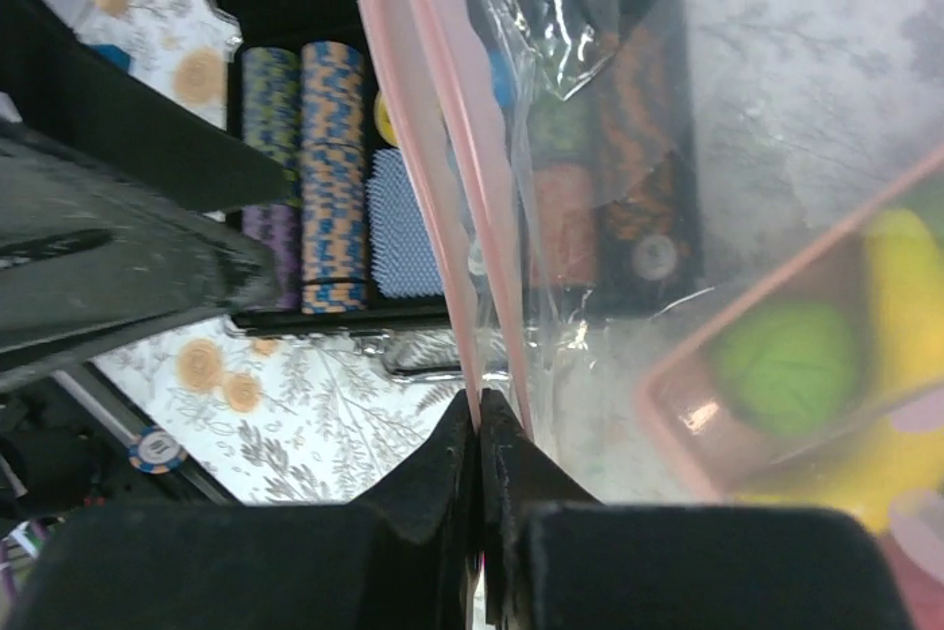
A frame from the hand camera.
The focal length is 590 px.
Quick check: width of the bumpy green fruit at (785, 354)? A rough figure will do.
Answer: 6 cm
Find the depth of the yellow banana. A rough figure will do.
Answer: 26 cm
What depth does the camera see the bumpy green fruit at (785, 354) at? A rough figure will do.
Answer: 27 cm
